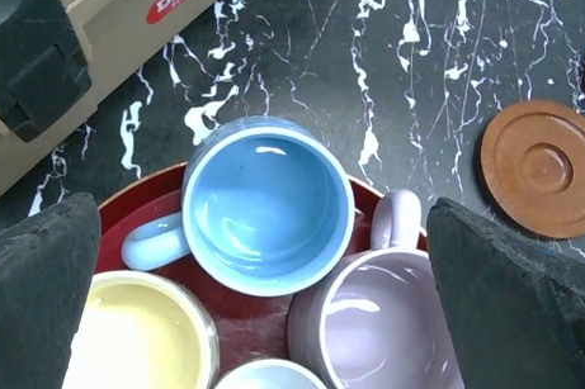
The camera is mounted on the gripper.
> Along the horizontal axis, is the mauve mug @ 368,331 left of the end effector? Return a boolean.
false
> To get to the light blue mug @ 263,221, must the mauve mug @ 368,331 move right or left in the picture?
left
